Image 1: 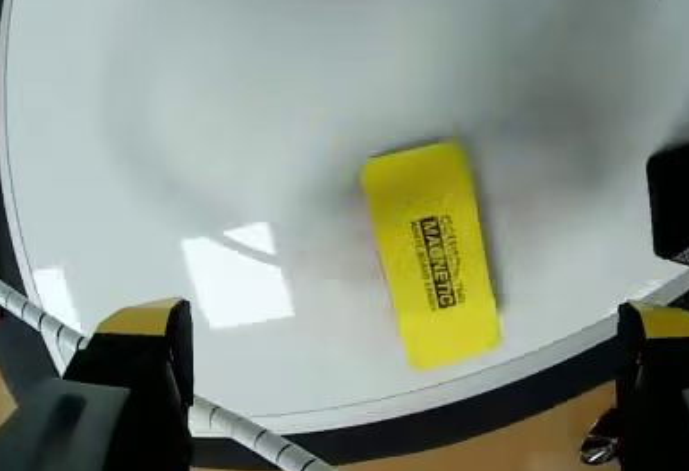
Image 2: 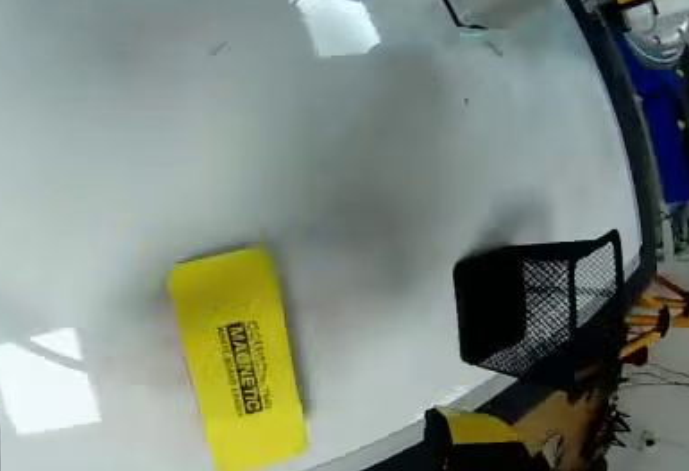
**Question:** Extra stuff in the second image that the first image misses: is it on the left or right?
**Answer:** right

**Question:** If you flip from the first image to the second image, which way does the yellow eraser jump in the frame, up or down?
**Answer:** down

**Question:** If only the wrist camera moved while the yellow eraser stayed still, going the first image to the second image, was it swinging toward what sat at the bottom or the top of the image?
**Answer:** the top

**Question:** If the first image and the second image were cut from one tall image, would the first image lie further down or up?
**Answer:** down

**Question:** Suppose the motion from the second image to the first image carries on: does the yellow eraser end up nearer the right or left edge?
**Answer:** right

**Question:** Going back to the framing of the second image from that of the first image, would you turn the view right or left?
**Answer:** right

